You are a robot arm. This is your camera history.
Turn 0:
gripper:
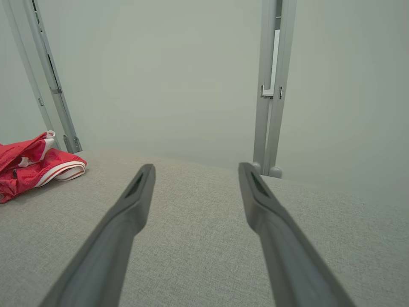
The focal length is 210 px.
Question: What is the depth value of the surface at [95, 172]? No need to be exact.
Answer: 467 millimetres.

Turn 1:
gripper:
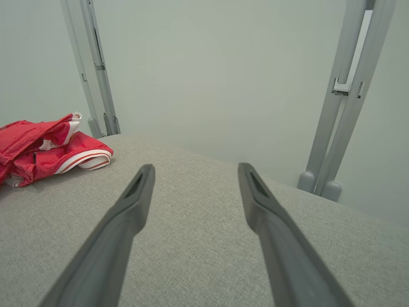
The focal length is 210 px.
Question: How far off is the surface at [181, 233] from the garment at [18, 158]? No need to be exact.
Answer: 316 millimetres.

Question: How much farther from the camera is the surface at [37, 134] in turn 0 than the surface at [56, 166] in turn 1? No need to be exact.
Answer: 607 millimetres.

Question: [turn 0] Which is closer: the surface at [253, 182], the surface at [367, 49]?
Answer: The surface at [253, 182].

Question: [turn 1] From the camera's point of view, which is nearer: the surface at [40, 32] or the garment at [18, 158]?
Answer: The garment at [18, 158].

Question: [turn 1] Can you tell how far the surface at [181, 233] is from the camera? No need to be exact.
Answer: 265 millimetres.

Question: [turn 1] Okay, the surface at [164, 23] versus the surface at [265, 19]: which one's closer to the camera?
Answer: The surface at [265, 19].

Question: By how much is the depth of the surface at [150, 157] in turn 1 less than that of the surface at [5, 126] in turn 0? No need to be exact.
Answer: 389 millimetres.

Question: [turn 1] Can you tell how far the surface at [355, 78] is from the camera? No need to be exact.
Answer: 479 millimetres.

